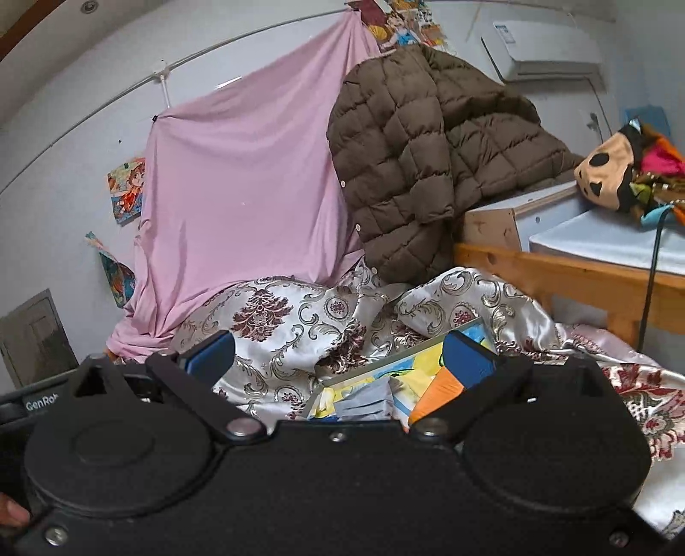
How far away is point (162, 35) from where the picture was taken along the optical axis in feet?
3.693

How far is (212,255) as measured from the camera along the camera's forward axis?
1138 mm

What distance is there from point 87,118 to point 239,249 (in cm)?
118.0

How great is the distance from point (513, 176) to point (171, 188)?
3.979 ft

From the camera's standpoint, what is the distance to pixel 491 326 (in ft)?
1.674

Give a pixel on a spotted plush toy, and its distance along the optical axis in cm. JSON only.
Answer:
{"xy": [608, 171], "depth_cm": 40.3}

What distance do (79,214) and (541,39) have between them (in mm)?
2500

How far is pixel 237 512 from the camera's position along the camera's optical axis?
36 millimetres

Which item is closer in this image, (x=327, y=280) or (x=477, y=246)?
(x=477, y=246)

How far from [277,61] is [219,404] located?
4.621 ft

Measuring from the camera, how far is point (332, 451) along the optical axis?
0.052 metres

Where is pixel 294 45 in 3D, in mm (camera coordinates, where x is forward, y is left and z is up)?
(1167, 212, 981)

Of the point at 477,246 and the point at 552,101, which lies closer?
the point at 477,246

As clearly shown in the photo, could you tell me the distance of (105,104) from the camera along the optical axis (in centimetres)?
113.2

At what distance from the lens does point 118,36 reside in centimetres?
110.8

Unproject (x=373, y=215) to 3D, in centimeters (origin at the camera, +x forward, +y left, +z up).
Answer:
(88.8, -8.8, 14.3)

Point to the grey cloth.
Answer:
(368, 402)

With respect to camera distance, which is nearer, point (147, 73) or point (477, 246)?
point (477, 246)

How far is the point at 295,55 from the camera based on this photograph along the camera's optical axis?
1.131 m
